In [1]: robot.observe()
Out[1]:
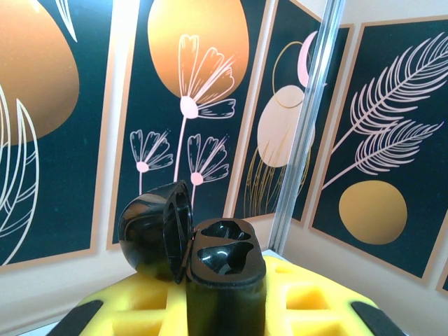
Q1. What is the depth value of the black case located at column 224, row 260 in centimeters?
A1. 8.0 cm

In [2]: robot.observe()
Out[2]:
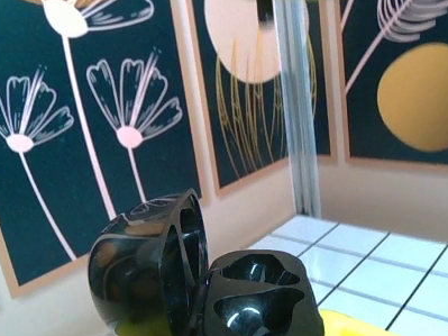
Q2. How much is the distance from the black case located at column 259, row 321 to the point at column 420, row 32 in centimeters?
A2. 74.8 cm

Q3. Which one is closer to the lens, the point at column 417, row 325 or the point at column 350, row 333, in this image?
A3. The point at column 350, row 333

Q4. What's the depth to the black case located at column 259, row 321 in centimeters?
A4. 7.4 cm

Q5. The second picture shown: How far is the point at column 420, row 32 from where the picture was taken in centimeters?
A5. 70.5 cm

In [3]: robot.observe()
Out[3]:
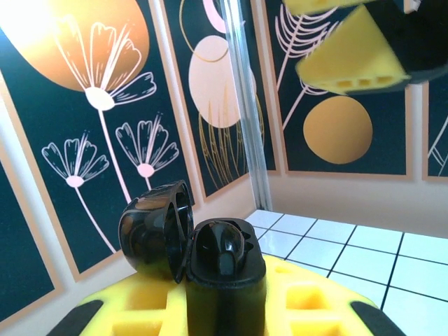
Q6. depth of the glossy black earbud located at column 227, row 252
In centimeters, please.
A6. 6.5 cm

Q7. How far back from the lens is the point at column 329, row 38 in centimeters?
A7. 18.7 cm

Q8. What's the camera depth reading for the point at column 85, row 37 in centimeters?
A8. 49.4 cm

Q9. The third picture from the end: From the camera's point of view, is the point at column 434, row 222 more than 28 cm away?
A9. Yes

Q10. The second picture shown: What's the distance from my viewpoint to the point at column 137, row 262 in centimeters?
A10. 6.7 cm

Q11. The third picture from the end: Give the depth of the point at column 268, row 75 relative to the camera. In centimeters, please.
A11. 73.2 cm

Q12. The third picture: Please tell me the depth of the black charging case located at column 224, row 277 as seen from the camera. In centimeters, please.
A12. 6.2 cm

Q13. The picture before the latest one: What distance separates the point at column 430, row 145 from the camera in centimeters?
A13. 74.6 cm

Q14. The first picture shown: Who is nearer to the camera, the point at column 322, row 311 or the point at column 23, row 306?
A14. The point at column 322, row 311

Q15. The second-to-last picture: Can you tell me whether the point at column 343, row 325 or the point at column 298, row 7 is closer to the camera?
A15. The point at column 343, row 325

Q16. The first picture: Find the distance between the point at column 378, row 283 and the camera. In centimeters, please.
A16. 74.5 cm

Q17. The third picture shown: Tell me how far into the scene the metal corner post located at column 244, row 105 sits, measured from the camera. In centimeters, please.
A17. 84.2 cm

